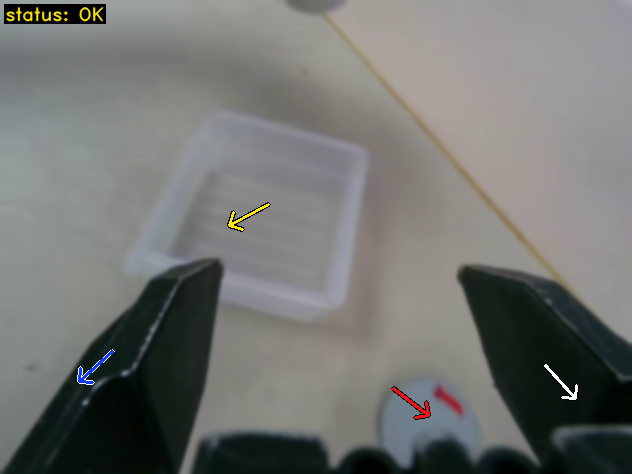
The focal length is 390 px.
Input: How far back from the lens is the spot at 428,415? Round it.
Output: 17 centimetres
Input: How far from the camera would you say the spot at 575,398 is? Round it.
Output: 6 centimetres
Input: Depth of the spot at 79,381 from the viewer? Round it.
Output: 6 centimetres
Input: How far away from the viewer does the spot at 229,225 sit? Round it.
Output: 22 centimetres
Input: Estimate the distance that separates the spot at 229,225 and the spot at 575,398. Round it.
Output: 18 centimetres
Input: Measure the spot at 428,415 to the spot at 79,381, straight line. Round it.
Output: 16 centimetres
